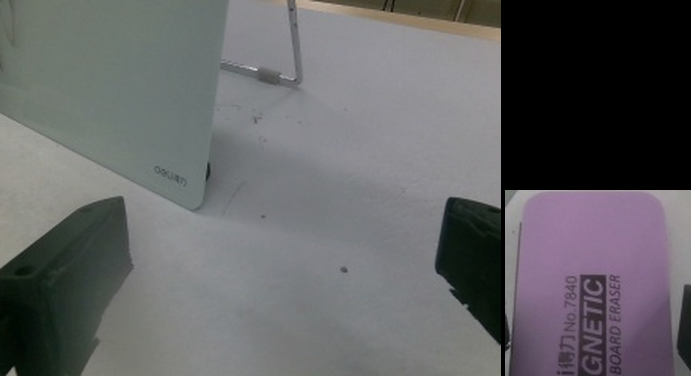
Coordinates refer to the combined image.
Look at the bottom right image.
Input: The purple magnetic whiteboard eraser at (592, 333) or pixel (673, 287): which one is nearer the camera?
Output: The purple magnetic whiteboard eraser at (592, 333), I think.
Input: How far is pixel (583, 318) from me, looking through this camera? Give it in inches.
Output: About 3.4 inches.
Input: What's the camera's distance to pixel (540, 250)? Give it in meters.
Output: It's roughly 0.092 meters from the lens.
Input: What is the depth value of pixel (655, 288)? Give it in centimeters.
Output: Around 9.2 centimeters.
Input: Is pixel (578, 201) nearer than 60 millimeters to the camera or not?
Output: no
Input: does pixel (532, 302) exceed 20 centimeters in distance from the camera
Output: no
